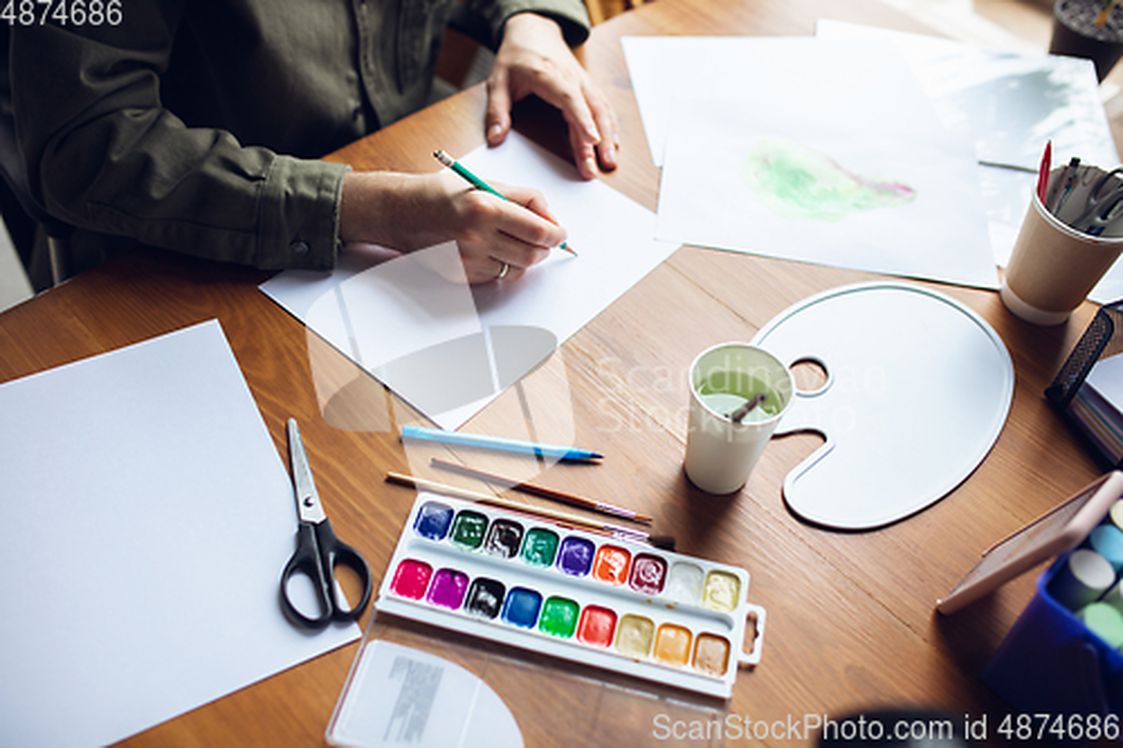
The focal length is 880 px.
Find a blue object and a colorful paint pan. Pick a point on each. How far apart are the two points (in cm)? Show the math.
Blue object: at (499, 443), depth ≈ 54.1 cm
Colorful paint pan: at (573, 594), depth ≈ 48.2 cm
Gap in the image plane ≈ 9.0 cm
Depth gap = 54.1 - 48.2 = 5.9 cm
Straight-line distance = √(gap in the image plane² + depth gap²) = √(9.0² + 5.9²) = 10.8 cm
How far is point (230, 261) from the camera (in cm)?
62.8
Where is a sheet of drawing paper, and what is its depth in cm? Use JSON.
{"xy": [490, 317], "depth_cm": 61.1}
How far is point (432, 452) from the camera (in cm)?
54.1
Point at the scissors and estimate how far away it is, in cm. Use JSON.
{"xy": [317, 549], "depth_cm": 50.0}
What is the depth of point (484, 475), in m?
0.528
